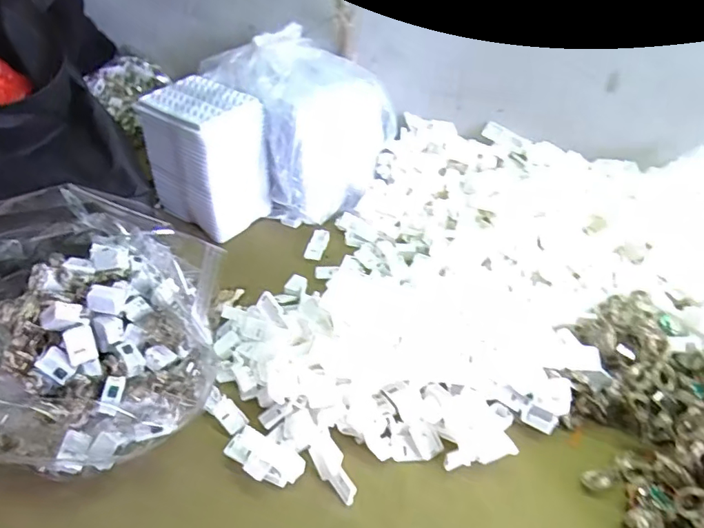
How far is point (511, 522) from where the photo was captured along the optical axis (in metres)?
0.384

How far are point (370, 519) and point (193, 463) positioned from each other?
0.146 metres

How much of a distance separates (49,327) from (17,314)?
0.92 inches

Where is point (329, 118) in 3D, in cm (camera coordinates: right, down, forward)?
(-2.8, -18.5, 65.8)

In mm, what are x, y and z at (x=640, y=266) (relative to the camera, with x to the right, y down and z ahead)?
(310, 3, 558)

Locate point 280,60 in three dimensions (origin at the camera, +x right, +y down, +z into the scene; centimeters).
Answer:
(-8.7, -24.6, 62.7)

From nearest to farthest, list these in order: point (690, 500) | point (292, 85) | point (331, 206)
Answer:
point (690, 500) < point (292, 85) < point (331, 206)

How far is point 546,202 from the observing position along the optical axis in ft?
1.992

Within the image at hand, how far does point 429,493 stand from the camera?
39.9cm

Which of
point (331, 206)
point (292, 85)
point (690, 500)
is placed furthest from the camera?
point (331, 206)

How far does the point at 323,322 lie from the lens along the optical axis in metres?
0.471

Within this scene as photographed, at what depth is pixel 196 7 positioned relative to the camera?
80.6 cm

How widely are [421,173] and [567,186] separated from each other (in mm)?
177

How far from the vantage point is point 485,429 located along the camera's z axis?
0.424 meters

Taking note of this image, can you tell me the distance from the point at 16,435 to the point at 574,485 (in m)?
0.418

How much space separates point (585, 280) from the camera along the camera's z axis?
56.0 cm

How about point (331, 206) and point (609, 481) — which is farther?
point (331, 206)

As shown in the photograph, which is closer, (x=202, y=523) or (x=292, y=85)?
(x=202, y=523)

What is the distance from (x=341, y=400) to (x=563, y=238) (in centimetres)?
32.9

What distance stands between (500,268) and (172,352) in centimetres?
35.2

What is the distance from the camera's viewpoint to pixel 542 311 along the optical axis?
527 millimetres

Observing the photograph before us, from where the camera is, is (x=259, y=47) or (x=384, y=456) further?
(x=259, y=47)

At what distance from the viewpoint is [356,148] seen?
680mm
